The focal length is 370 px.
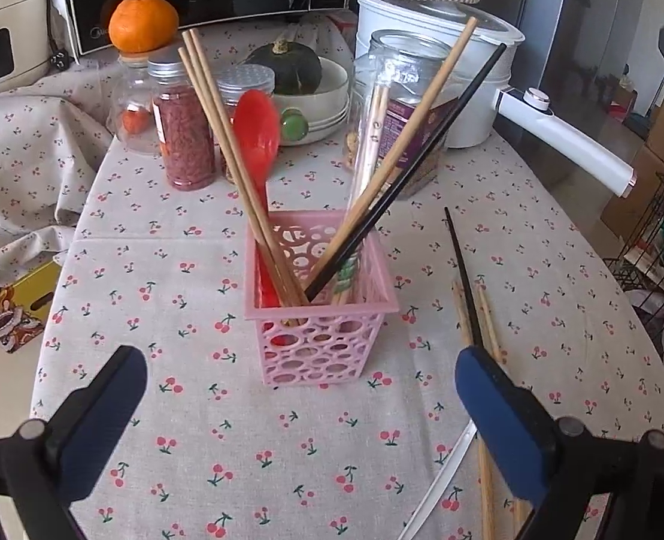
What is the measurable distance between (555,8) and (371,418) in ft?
2.013

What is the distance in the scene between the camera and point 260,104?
18.1 centimetres

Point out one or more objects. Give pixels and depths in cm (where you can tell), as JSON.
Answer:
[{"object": "white spoon", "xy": [435, 486], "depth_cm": 20.8}, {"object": "back stand glass jars", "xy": [186, 132]}, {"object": "pink perforated basket", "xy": [321, 316], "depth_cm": 17.5}, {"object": "orange", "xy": [143, 22], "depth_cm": 28.7}, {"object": "black chopstick", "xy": [412, 163]}, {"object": "red spoon", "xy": [257, 144], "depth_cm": 19.1}]

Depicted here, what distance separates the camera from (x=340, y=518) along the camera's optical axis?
0.191 metres

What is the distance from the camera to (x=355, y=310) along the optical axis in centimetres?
17.6

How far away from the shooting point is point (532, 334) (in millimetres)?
294

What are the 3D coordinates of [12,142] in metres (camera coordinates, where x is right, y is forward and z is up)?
(-0.435, 0.340, 0.169)

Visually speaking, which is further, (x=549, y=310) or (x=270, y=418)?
(x=549, y=310)

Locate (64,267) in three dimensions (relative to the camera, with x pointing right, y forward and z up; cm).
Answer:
(-24.9, 27.9, -0.2)

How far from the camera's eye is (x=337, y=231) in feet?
0.745

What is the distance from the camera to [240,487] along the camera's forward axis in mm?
198

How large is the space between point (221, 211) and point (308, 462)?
245mm

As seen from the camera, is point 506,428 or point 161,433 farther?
point 161,433

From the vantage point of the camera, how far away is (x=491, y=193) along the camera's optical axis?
0.420 m

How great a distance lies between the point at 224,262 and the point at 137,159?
20.5cm

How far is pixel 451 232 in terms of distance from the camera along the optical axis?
364 millimetres

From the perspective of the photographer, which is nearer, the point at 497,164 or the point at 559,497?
the point at 559,497

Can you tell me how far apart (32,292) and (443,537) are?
0.664m
